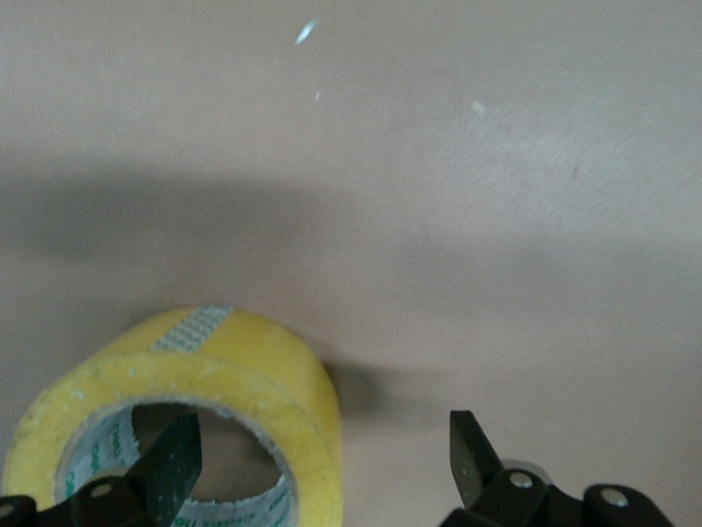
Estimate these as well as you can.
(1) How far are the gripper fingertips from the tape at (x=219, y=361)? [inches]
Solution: 2.3
